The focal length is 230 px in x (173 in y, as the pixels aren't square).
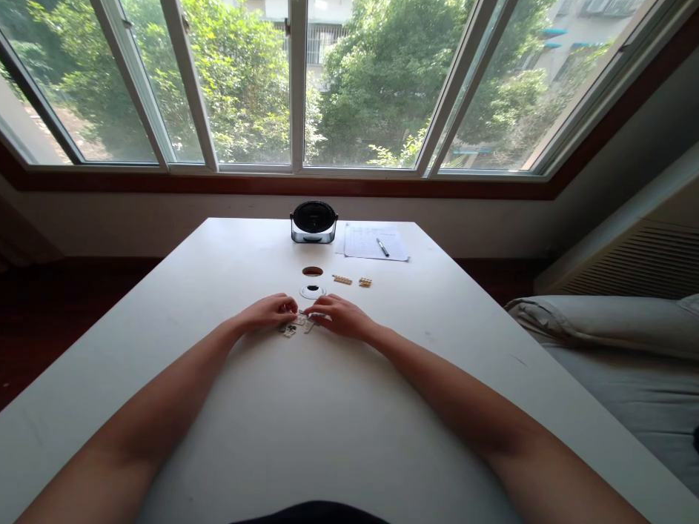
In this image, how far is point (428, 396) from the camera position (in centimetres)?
35.9

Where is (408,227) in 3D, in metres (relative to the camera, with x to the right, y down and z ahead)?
(0.234, -0.190, 1.022)

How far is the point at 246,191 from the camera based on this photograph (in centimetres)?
160.7

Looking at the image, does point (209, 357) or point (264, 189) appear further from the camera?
point (264, 189)

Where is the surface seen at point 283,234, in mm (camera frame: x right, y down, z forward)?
(-267, -146, 892)

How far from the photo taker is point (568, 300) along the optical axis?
103.0 centimetres

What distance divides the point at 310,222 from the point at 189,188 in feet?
3.93

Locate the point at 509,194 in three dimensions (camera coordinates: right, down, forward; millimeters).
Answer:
(1062, -611, 1799)

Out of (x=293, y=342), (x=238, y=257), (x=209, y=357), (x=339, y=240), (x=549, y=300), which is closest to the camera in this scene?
(x=209, y=357)

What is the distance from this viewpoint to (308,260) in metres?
0.72

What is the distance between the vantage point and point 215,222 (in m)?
0.93

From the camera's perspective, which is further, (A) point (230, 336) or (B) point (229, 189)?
(B) point (229, 189)

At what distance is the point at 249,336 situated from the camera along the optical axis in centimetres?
44.1

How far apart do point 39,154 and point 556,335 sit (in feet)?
9.62

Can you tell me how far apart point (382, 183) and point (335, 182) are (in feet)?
1.03

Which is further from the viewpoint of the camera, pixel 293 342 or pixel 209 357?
pixel 293 342

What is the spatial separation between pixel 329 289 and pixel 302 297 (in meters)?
0.08

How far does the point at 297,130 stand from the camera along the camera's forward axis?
1.09 meters

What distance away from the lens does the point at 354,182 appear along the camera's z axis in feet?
5.30

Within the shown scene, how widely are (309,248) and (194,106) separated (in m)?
1.04

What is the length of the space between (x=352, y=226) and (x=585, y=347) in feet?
3.60

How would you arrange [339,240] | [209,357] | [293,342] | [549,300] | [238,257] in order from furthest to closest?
[549,300], [339,240], [238,257], [293,342], [209,357]

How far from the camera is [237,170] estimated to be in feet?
4.04
